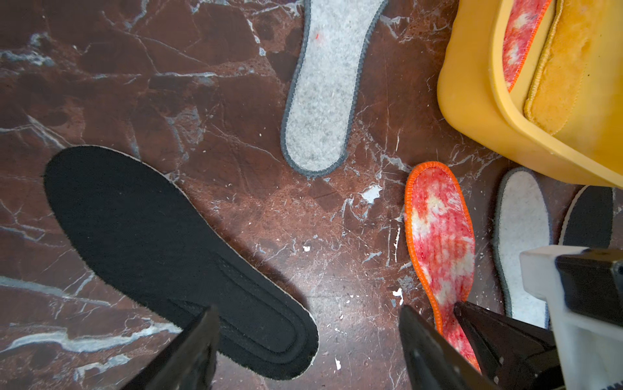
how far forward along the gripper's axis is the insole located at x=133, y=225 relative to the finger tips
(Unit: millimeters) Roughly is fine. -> about 71 millimetres
